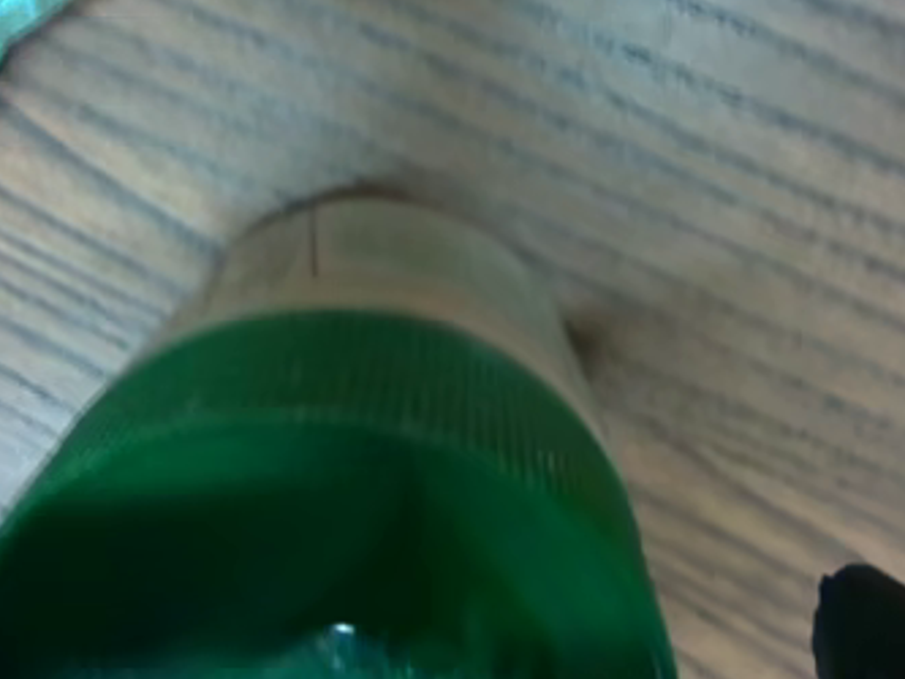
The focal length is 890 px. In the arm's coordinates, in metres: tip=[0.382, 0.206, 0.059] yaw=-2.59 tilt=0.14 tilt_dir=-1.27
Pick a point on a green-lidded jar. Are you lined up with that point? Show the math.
Green-lidded jar: at (305, 577)
Going straight down, the gripper lands at: (435, 374)
Error right in the image ≈ -0.011 m
Error up in the image ≈ 0.021 m (measured parallel to the ground, though from here the point appears below the landing spot)
Image right, in the arm's axes = (cos(yaw), sin(yaw)) = (cos(-2.59), sin(-2.59)) = (-0.852, -0.524)
Image up, in the arm's axes = (-sin(yaw), cos(yaw)) = (0.524, -0.852)
Move = error right · image right + error up · image up = -0.011 · (-0.852, -0.524) + 0.021 · (0.524, -0.852) = (0.020, -0.012) m
Goal = tip + move = (0.382, 0.206) + (0.020, -0.012) = (0.402, 0.194) m
Length of the move = √(0.020² + (-0.012)²) = 0.023 m
Lined up (within 0.02 m)? 0.023 ≥ 0.02, so no
